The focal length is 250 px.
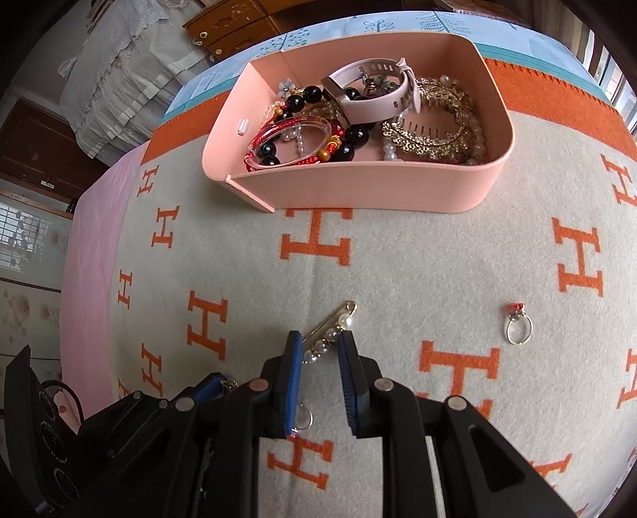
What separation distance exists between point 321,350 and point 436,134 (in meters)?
0.148

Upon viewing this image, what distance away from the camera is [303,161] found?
124 mm

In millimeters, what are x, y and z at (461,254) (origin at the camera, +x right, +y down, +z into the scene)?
(75, -11, 113)

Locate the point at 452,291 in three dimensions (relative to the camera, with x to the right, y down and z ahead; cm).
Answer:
(6.9, 0.9, 11.2)

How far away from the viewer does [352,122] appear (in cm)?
12.3

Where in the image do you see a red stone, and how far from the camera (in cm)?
(516, 326), 9.5 cm

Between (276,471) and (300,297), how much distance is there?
0.421 feet

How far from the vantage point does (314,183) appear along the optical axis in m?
0.115

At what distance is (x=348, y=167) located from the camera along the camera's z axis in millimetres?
94

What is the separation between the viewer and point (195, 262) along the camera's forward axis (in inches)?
7.21

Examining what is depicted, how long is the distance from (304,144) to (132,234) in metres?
0.253

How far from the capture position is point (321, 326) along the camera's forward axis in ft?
0.445

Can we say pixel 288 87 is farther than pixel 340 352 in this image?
Yes

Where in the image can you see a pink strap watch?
[374, 97]

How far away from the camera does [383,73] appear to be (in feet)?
0.408

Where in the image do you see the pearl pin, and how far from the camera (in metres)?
(327,337), 0.132 metres

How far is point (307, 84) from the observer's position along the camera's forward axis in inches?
6.53

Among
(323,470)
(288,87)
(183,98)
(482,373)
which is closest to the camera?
(482,373)

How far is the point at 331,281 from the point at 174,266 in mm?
151

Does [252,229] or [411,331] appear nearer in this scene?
[411,331]

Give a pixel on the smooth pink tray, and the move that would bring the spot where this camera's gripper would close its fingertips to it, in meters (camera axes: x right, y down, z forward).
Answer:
[358, 187], offset (0.018, -0.078, -0.019)
